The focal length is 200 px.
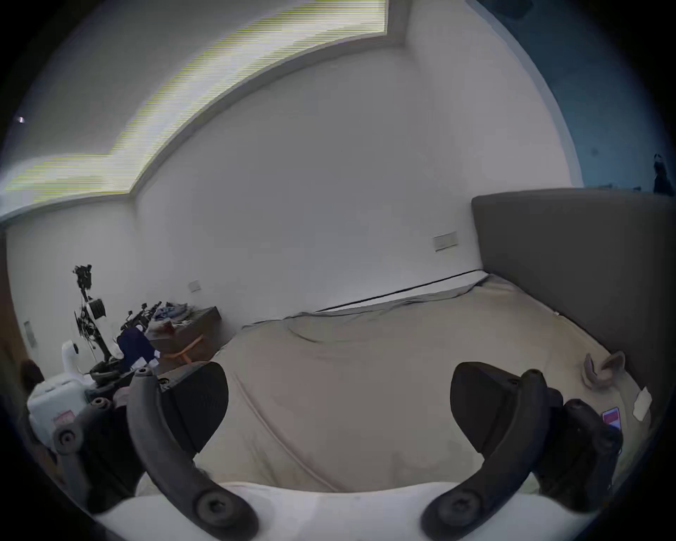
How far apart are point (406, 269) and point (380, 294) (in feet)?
0.844

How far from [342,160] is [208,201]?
115.1 cm

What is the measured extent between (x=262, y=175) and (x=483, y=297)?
5.358 feet

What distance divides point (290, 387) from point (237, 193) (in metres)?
1.372

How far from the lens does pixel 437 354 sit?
2.251 ft

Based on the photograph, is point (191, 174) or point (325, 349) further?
point (191, 174)

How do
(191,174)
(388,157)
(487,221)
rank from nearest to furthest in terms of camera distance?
(487,221) → (388,157) → (191,174)

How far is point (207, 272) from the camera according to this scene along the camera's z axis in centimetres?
159.3

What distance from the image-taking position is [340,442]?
45.6cm

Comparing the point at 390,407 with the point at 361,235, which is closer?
the point at 390,407

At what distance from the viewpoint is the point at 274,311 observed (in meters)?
1.580

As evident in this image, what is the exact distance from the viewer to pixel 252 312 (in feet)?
5.333

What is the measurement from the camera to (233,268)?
1.530 m

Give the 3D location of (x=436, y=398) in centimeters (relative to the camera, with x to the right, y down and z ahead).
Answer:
(31.1, 40.1, 49.7)

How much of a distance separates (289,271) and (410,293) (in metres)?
0.875

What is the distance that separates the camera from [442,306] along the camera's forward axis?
99.2 centimetres

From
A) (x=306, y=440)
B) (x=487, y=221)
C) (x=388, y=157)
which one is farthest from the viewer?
(x=388, y=157)

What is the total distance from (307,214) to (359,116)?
2.524 feet

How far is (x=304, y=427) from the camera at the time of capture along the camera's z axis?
21.20 inches

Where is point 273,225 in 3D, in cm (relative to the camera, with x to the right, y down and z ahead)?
(-46.5, -33.1, 137.4)

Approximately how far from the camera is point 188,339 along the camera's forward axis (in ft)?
4.184

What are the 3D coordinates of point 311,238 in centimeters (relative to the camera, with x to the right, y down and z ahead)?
(-18.5, -22.1, 135.9)

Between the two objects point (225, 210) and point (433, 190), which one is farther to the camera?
point (225, 210)
